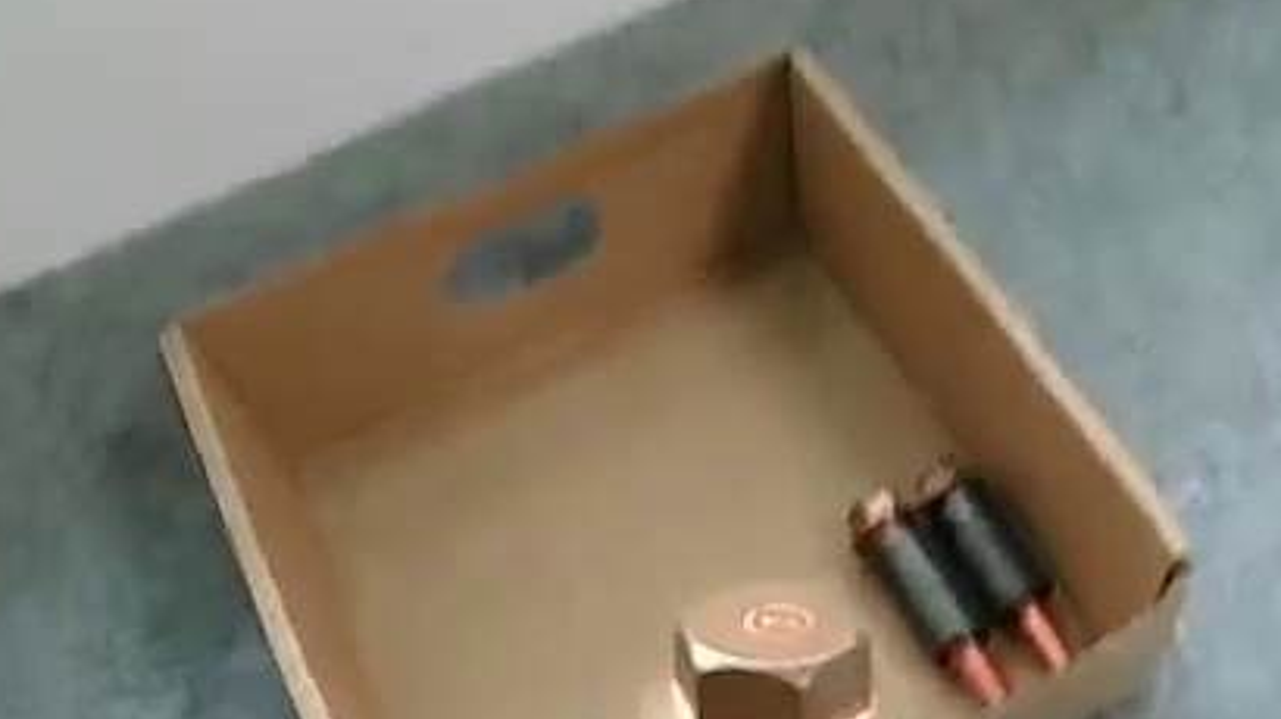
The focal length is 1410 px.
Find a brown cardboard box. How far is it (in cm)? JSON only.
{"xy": [588, 395], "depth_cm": 41.1}
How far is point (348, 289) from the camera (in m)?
0.37
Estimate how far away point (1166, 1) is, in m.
0.49
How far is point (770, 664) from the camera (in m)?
0.11
